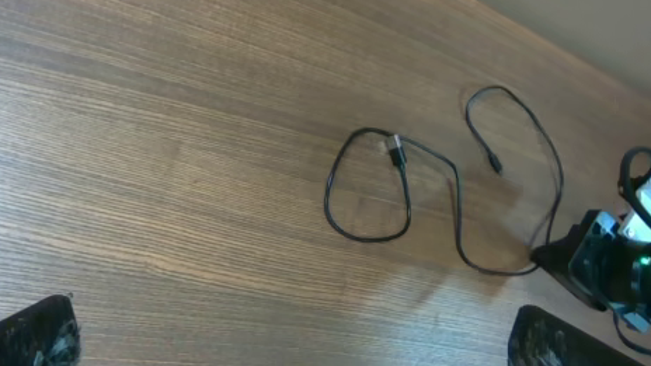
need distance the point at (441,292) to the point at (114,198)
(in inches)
12.0 inches
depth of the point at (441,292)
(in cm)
44.4 centimeters
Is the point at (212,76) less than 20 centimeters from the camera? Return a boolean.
False
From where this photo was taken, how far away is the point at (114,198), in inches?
12.4 inches
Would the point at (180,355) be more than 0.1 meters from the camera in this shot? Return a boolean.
True
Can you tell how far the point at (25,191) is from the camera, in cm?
29.0 centimeters
